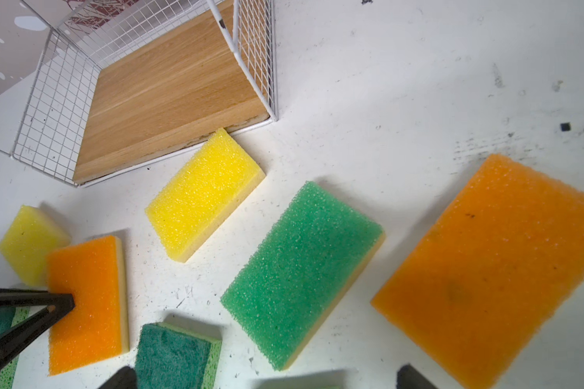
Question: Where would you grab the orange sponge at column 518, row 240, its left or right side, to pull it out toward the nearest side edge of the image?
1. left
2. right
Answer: 2.

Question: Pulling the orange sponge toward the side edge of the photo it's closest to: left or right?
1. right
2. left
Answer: 1.

